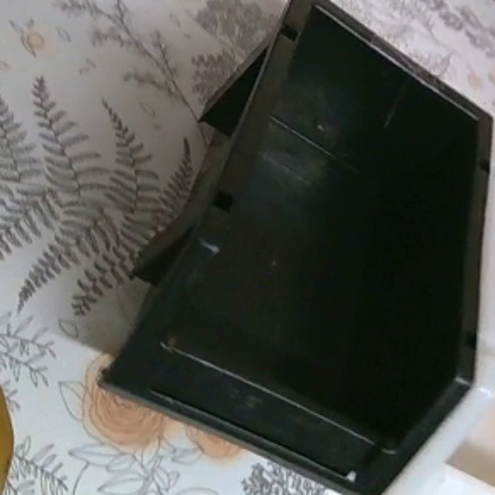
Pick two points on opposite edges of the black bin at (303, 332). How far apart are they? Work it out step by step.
Actual size: about 18.4 cm
Edges: (247, 446), (420, 68)
Size in the image = sqrt((420 - 247)^2 + (446 - 68)^2) = 416 px
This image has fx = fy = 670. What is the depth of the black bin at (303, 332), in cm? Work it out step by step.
Depth = focal length * actual size / size in the image = 670 * 18.4 / 416 = 29.6 cm
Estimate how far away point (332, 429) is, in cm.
23.9
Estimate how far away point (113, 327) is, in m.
0.269
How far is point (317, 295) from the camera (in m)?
0.324
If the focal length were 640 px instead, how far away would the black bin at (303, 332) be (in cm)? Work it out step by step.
Depth = focal length * actual size / size in the image = 640 * 18.4 / 416 = 28.3 cm
